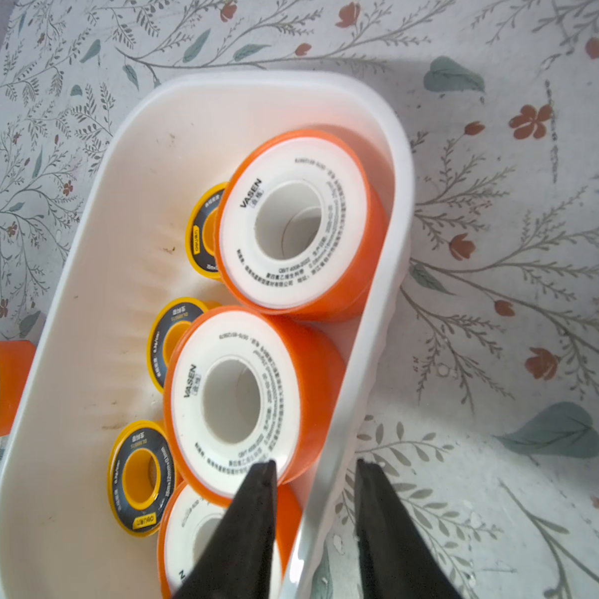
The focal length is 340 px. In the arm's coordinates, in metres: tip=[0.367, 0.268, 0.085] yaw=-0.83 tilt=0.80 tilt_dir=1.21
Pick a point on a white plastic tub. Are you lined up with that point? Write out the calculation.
White plastic tub: pixel (63, 552)
Spot straight below the gripper: (324, 478)
Gap right in the image ≈ -0.159 m
Gap up in the image ≈ -0.057 m
Image right, in the arm's axes = (cos(yaw), sin(yaw)) = (cos(-0.83), sin(-0.83)) = (0.675, -0.738)
Image up, in the arm's axes = (-sin(yaw), cos(yaw)) = (0.738, 0.675)
Move = gap right × image right + gap up × image up = -0.159 × (0.675, -0.738) + (-0.057) × (0.738, 0.675) = (-0.149, 0.079) m
New position = tip + move = (0.367, 0.268) + (-0.149, 0.079) = (0.218, 0.347) m
Length of the move = √((-0.149)² + 0.079²) = 0.169 m
Lined up (within 0.02 m)? 0.169 ≥ 0.02, so no
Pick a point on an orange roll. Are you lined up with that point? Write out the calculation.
Orange roll: pixel (256, 371)
Spot straight below the gripper: (324, 478)
Gap right in the image ≈ -0.035 m
Gap up in the image ≈ 0.030 m
Image right, in the arm's axes = (cos(yaw), sin(yaw)) = (cos(-0.83), sin(-0.83)) = (0.675, -0.738)
Image up, in the arm's axes = (-sin(yaw), cos(yaw)) = (0.738, 0.675)
Move = gap right × image right + gap up × image up = -0.035 × (0.675, -0.738) + 0.030 × (0.738, 0.675) = (-0.001, 0.046) m
New position = tip + move = (0.367, 0.268) + (-0.001, 0.046) = (0.366, 0.314) m
Length of the move = √((-0.001)² + 0.046²) = 0.046 m
Lined up (within 0.02 m)? 0.046 ≥ 0.02, so no
